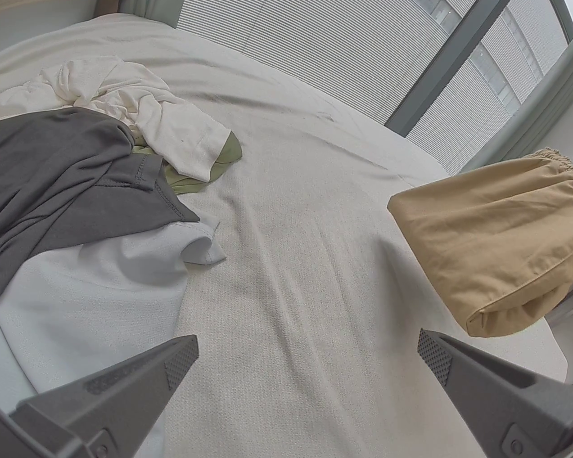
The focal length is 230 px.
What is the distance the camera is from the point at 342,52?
0.999 metres

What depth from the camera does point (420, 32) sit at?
2.979 ft

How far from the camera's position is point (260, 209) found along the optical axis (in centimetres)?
28.8

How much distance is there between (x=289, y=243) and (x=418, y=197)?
17.7 cm

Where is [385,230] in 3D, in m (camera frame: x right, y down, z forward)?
(0.174, 0.003, 0.389)

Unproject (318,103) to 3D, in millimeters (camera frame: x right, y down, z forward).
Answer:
(112, -459, 775)

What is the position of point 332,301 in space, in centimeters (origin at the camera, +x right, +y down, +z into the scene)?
(5.0, 8.0, 24.7)

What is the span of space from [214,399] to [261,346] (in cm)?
5.7

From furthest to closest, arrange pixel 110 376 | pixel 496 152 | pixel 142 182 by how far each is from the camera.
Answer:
pixel 496 152 > pixel 142 182 > pixel 110 376

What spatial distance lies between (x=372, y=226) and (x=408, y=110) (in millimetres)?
1243

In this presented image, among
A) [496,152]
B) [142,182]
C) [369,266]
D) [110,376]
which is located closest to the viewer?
[110,376]

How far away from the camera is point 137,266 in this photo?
16.1 centimetres

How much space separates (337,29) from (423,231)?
3.973ft

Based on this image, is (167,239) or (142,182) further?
(142,182)

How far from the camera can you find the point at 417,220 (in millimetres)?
243

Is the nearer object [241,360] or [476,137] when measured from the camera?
[241,360]

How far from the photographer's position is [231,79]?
1.738 ft

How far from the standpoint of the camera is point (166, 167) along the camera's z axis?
23.8cm

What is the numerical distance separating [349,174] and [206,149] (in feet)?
0.968

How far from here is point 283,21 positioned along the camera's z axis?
865 mm

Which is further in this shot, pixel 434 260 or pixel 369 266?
pixel 369 266

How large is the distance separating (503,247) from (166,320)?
0.944ft

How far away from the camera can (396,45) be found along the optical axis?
0.973 m
